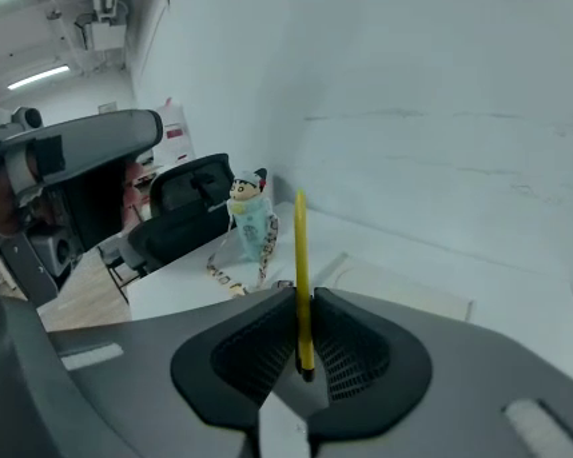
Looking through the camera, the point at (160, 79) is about 1534 millimetres away.
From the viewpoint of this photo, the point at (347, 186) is 538 millimetres away.
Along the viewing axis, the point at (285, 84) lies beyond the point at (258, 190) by 73 millimetres.
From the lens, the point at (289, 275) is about 463 millimetres away.
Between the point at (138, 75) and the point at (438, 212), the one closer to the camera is the point at (438, 212).
